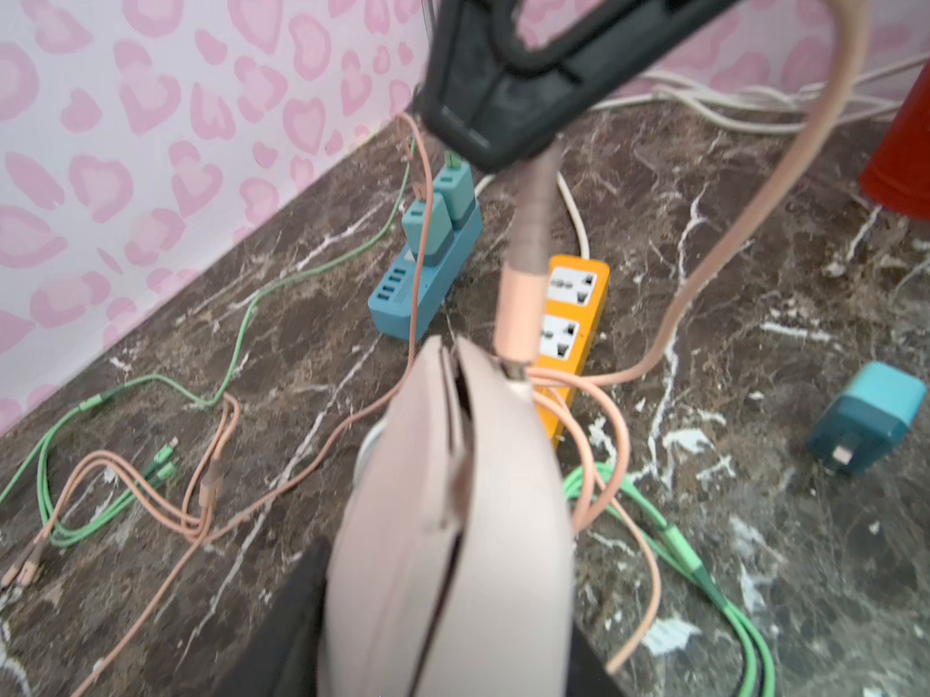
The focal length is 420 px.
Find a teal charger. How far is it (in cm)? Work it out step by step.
Position in the image: (864, 424)
Edges: (832, 466), (904, 372)
Apparent span = √((904 - 832)² + (466 - 372)²) = 118 px
Real span ≈ 6.2 cm
Distance = focal length · real span / apparent span = 420 · 6.2 / 118 = 22.1 cm
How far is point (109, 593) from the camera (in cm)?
29.4
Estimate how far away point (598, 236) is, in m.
0.400
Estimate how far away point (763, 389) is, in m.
0.277
